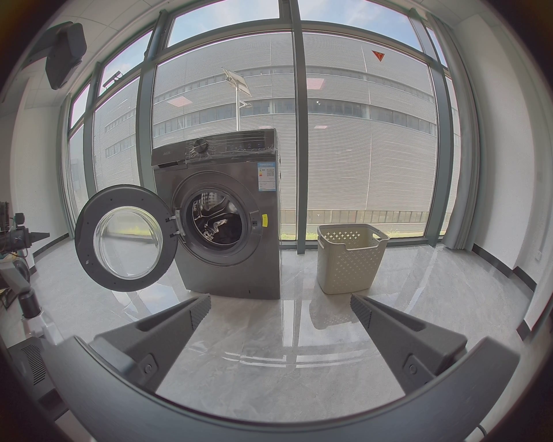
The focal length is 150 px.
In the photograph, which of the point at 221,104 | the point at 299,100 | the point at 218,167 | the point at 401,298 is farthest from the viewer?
the point at 221,104

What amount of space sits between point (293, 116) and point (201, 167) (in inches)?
33.89

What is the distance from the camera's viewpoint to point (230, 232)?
0.676 metres

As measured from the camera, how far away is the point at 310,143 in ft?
3.377

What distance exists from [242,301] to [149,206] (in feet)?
2.163

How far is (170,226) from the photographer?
0.589m

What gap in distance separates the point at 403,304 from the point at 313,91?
59.98 inches

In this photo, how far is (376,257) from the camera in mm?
699

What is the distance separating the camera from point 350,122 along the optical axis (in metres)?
0.951

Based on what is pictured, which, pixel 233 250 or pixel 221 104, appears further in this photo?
pixel 221 104

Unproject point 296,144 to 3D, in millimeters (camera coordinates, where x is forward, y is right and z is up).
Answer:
(1054, 145, 585)

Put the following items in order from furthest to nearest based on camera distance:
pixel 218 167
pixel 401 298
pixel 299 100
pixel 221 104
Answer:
pixel 221 104 → pixel 299 100 → pixel 401 298 → pixel 218 167

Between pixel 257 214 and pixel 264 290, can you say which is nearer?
pixel 257 214

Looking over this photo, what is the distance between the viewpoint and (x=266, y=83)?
91.6cm

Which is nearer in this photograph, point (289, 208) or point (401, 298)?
point (401, 298)

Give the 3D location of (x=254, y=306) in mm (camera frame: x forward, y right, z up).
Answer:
(729, -122, -458)

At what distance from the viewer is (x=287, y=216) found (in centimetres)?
124.9

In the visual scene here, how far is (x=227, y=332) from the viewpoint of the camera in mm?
573

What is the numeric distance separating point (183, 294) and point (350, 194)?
1.405m

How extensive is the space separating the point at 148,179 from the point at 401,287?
2256mm

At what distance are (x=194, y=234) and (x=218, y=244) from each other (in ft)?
0.420

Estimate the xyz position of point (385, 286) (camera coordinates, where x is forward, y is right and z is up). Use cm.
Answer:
(78.0, 69.4, -42.0)

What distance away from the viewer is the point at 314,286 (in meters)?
0.863
